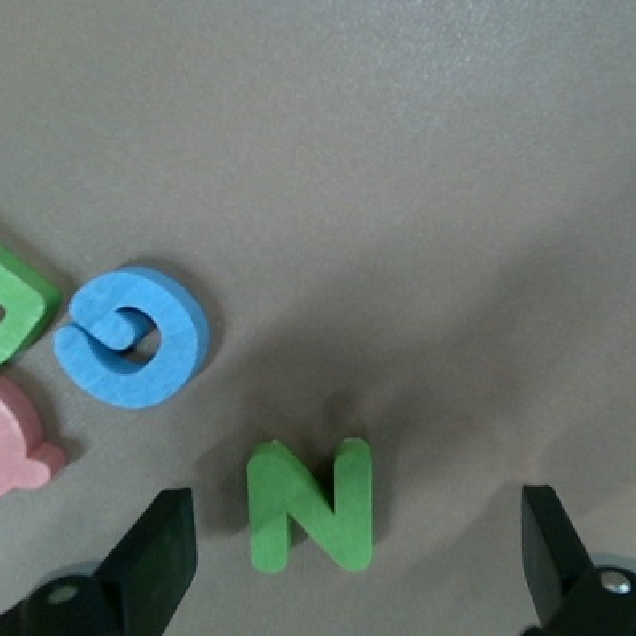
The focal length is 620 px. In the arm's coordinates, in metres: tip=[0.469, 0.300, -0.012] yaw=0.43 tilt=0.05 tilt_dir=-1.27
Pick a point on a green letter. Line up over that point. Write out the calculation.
Green letter: at (286, 492)
Spot straight below the gripper: (357, 503)
Offset right in the image: about -0.015 m
Offset up in the image: about 0.012 m
Image right, in the arm's axes = (cos(yaw), sin(yaw)) = (cos(0.43), sin(0.43)) = (0.909, 0.417)
Image up, in the arm's axes = (-sin(yaw), cos(yaw)) = (-0.417, 0.909)
Move = offset right * image right + offset up * image up = -0.015 * (0.909, 0.417) + 0.012 * (-0.417, 0.909) = (-0.019, 0.005) m
Target = tip + move = (0.469, 0.300) + (-0.019, 0.005) = (0.450, 0.305) m
Length of the move = sqrt((-0.019)^2 + 0.005^2) = 0.01965 m
Lined up before moving (within 0.02 m)? 0.01965 < 0.02, so yes
